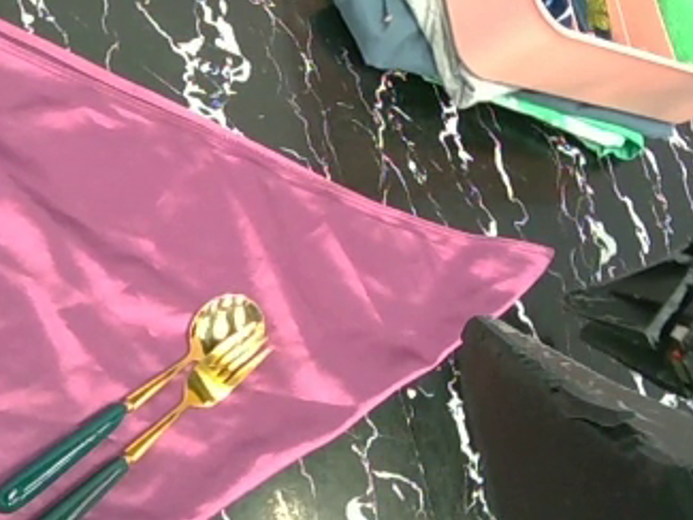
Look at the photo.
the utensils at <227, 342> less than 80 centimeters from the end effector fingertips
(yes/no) Yes
